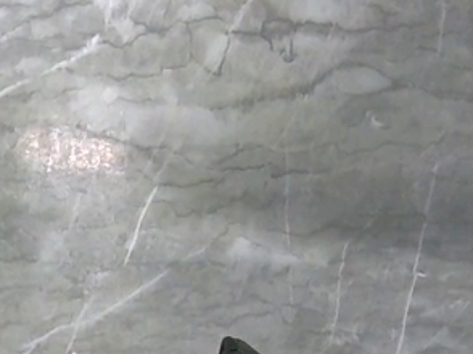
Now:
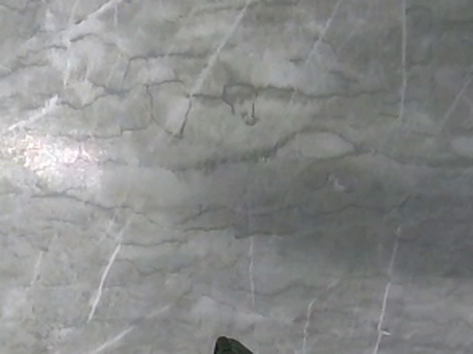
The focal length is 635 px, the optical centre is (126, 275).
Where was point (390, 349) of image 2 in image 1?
[425, 292]
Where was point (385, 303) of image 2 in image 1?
[421, 243]
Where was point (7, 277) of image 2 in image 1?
[45, 220]
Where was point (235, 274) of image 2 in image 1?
[271, 214]
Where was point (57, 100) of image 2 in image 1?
[98, 39]
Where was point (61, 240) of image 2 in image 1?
[100, 182]
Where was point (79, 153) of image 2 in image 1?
[119, 93]
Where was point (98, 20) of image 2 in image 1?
out of view
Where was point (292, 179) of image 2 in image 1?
[329, 116]
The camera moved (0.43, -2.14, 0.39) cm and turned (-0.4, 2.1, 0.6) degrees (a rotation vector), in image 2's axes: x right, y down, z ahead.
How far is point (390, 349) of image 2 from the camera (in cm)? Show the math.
In image 1: (425, 292)
Lens distortion: small
Without the rotation = (425, 292) rotated by (0.4, -2.1, -0.6) degrees = (397, 284)
Parallax in y = 284 - 349 = -65 px
Pixels from centre = 284 - 275 = 9 px
Depth = (focal length × move down - pixels from centre × move ahead) / parallax = (635 × (-2.14) - 9 × 0.39) / (-65) = (-1358.9 - 3.51) / (-65) = -1362.41 / (-65) = 21.0 cm
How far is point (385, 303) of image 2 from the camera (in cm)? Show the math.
In image 1: (421, 243)
Lens distortion: small
Without the rotation = (421, 243) rotated by (0.4, -2.1, -0.6) degrees = (393, 236)
Parallax in y = 236 - 303 = -67 px
Pixels from centre = 236 - 275 = -39 px
Depth = (focal length × move down - pixels from centre × move ahead) / parallax = (635 × (-2.14) - (-39) × 0.39) / (-67) = (-1358.9 - (-15.21)) / (-67) = -1343.69 / (-67) = 20.1 cm
